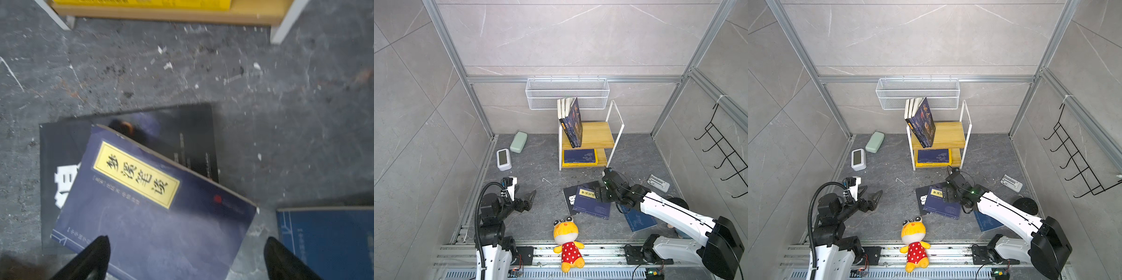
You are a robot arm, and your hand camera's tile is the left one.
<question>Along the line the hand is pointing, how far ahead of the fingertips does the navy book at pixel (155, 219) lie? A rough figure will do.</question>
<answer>6cm.</answer>
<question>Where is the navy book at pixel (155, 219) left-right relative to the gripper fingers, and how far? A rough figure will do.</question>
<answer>Left 3cm.</answer>
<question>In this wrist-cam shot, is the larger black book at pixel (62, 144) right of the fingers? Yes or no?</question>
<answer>No.</answer>
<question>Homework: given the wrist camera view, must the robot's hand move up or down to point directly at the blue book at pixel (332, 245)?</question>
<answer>Down.</answer>
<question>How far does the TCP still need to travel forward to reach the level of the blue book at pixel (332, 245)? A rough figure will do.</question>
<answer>5cm.</answer>
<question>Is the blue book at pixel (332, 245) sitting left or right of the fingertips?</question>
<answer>Right.</answer>
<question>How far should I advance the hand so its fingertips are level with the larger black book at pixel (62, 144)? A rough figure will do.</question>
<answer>12cm.</answer>
